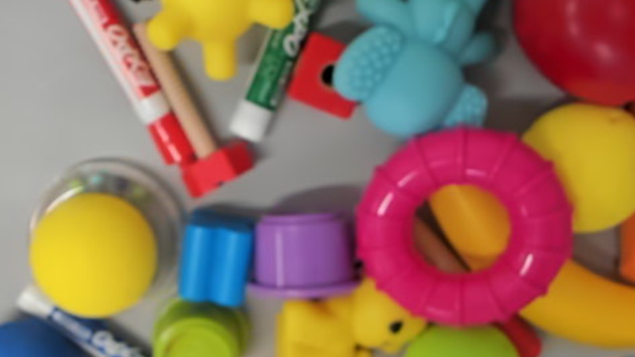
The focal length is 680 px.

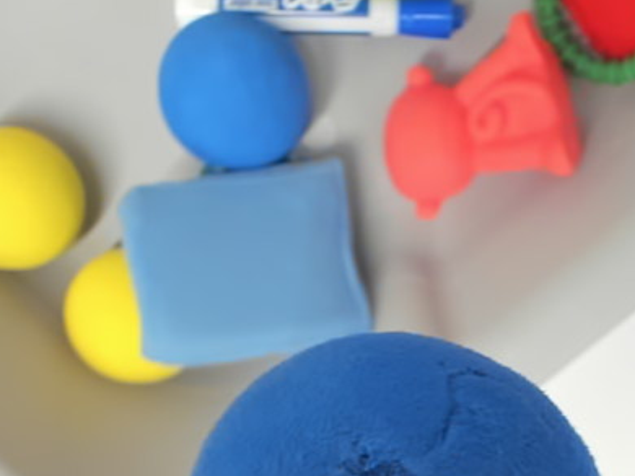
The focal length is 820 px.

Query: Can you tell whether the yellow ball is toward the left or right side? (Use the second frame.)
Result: left
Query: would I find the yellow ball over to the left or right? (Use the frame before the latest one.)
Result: right
